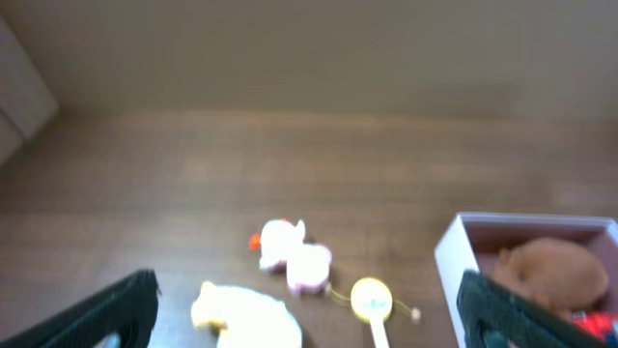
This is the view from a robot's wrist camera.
1. Estimate the distance from the fingertips to the plush at (550, 271). Measure in mm. Reply in plain English.
From the fingertips, the distance to the plush at (550, 271) comes to 371 millimeters.
2. What forward advance puts the fingertips level with the pink hatted toy, in mm? Reply in plain English.
Projected onto the approach axis, the distance from the fingertips to the pink hatted toy comes to 218 millimeters.
